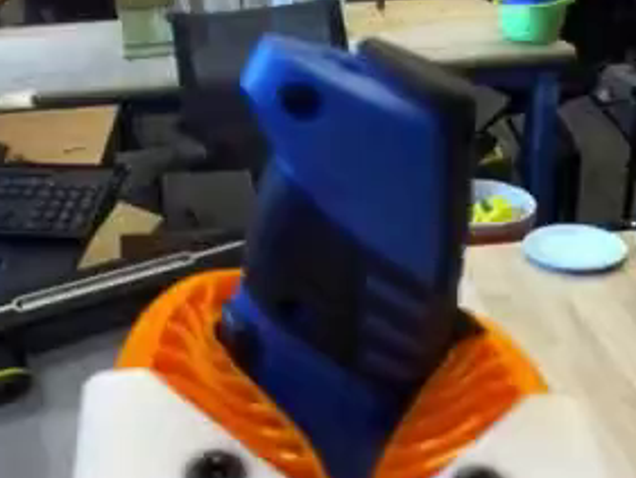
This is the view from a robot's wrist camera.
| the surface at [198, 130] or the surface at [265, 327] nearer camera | surface at [265, 327] |
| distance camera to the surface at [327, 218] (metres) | 0.15 |
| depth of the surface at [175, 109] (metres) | 2.23 |
